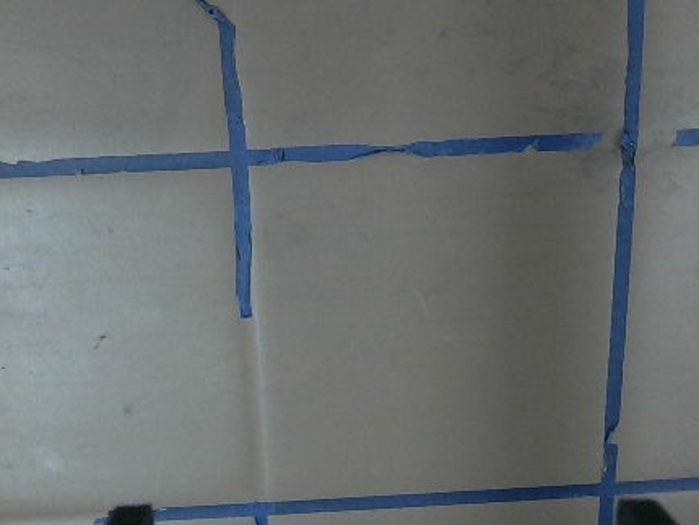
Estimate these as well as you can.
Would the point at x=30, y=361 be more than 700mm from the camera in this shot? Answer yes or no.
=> No
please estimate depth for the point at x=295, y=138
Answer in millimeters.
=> 455
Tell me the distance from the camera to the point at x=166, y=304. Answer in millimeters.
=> 478
